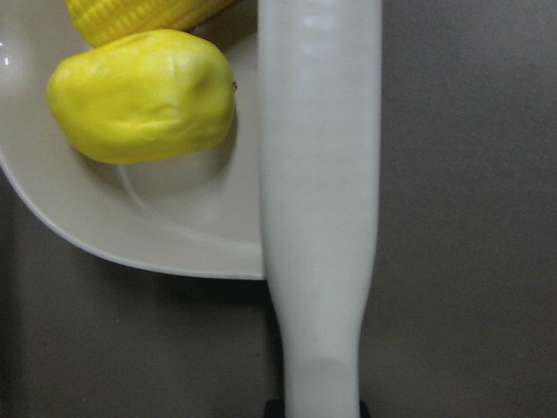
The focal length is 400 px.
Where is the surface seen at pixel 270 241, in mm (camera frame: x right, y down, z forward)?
(-3, 11, 128)

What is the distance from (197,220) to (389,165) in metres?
0.110

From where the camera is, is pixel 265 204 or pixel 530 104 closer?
pixel 265 204

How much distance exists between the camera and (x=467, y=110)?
0.612ft

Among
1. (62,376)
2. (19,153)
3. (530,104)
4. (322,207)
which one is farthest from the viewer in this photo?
(62,376)

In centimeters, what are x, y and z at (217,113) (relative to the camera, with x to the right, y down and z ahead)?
(-3.0, -4.5, 19.4)

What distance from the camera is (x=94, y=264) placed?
26.7cm

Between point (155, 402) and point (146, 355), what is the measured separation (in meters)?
0.030

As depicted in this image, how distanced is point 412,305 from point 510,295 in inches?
1.70

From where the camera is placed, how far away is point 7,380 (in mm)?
303

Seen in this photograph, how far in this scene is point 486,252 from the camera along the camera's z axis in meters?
0.186

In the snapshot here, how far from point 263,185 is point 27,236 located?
23.8 cm

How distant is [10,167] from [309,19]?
16.8 centimetres

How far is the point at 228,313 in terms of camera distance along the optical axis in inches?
9.22

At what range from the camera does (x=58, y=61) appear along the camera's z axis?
23.3 cm

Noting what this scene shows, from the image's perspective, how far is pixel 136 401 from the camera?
261 mm

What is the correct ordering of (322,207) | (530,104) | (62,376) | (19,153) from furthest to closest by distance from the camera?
(62,376) → (19,153) → (530,104) → (322,207)

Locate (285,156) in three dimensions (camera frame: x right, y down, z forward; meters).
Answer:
(0.002, -0.016, 0.123)

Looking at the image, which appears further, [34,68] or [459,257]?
[34,68]

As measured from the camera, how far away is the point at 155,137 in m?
0.188

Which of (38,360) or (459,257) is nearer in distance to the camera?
(459,257)

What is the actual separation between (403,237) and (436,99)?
0.068 metres

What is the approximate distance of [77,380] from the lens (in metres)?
0.279
